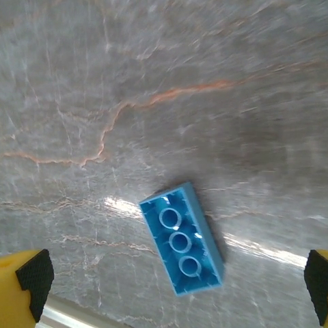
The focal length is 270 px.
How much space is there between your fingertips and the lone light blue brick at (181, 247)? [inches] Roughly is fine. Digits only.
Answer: 3
